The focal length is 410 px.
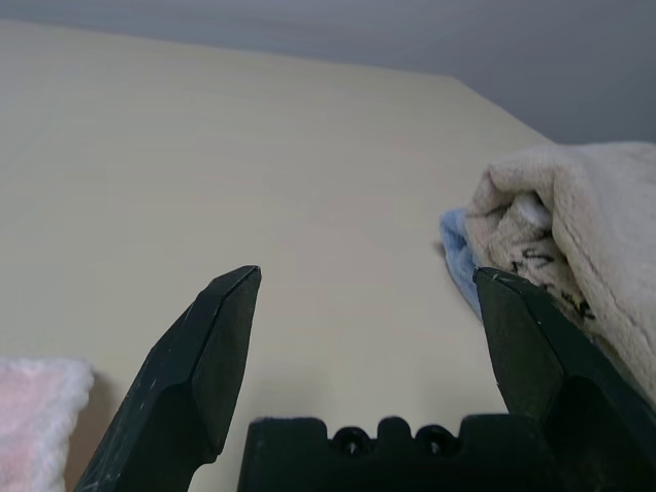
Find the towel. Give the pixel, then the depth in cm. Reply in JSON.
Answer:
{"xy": [34, 412], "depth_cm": 14.8}

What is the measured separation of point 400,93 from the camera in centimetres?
76.7

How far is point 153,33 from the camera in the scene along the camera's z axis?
0.906 m

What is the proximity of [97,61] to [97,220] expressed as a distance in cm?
56.3

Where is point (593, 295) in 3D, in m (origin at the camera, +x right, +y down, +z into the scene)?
(0.088, 0.016, 0.134)

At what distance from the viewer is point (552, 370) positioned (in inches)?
3.20

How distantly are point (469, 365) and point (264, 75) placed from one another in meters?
0.693

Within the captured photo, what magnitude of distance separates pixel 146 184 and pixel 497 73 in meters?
0.982

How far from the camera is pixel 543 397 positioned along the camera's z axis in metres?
0.084

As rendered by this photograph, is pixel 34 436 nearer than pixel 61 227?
Yes

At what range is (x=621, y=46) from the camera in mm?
1008

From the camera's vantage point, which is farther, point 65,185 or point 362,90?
point 362,90

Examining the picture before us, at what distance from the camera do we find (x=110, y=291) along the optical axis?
20.9cm

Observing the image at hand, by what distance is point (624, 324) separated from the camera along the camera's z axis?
4.91 inches

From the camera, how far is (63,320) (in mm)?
189

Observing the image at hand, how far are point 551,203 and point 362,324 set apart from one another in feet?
0.345

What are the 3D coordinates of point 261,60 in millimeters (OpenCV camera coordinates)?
(-146, -411, 896)

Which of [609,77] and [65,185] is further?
[609,77]
